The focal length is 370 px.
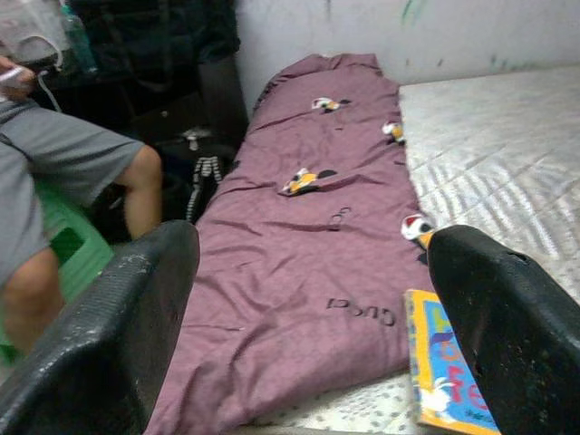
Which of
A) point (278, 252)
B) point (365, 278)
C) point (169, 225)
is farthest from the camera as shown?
point (278, 252)

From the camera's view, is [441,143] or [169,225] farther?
[441,143]

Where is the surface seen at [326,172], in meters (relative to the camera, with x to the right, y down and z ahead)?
(0.079, -0.103, 0.857)

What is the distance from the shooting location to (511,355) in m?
0.066

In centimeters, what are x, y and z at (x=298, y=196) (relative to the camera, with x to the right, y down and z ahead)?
(1.3, -4.5, 80.3)

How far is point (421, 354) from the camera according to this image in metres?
0.423

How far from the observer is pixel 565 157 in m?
0.796

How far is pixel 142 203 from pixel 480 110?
1031mm

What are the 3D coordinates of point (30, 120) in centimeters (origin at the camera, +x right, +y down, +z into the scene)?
(-64.6, -23.9, 90.6)

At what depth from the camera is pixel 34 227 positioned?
0.782 m

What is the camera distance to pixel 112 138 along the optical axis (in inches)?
39.15

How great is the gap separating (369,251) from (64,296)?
0.822m

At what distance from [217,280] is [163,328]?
0.537 metres

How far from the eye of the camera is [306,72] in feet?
4.459

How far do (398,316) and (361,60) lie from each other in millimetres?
1124

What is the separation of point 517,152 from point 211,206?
71.7cm

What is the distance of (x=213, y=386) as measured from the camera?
394 millimetres

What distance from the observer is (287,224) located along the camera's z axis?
0.708 metres

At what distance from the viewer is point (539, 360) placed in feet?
0.194

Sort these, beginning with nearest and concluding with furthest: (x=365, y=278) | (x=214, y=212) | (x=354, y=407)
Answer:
(x=354, y=407) < (x=365, y=278) < (x=214, y=212)

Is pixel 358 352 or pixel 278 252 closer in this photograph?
pixel 358 352

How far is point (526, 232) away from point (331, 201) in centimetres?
34.9

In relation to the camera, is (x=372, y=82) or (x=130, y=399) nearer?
(x=130, y=399)
